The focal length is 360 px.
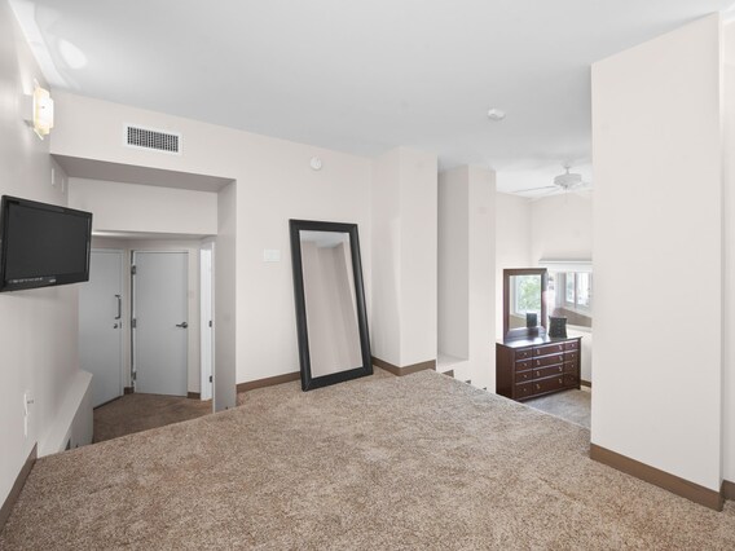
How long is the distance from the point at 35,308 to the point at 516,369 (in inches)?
208

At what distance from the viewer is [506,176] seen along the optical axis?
513 cm

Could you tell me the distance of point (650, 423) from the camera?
2.02 m

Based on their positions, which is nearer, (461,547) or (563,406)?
(461,547)

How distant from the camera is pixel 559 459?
225cm

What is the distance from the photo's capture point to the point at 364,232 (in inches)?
168

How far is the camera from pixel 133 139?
297 centimetres

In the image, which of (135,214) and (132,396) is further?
(132,396)

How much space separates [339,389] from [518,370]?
3.04 metres

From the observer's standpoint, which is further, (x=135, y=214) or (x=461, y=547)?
(x=135, y=214)

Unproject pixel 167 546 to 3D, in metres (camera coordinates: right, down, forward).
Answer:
(-0.86, 1.17, 1.58)

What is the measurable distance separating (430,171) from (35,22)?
3.30 metres

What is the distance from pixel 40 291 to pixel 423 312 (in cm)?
327

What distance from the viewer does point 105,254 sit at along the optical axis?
5091 mm

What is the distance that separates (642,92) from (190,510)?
3.31m

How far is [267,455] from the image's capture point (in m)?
2.34

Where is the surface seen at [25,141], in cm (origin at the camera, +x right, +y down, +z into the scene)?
(-198, -78, 213)

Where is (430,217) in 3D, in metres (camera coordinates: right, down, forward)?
(0.72, -0.66, 4.13)

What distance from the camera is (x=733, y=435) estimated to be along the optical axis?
1857mm

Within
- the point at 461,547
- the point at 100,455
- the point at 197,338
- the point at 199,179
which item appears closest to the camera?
the point at 461,547

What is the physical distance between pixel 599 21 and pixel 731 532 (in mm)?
2580

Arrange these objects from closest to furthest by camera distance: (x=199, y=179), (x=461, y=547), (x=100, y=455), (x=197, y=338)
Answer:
(x=461, y=547) → (x=100, y=455) → (x=199, y=179) → (x=197, y=338)

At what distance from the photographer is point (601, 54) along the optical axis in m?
2.19
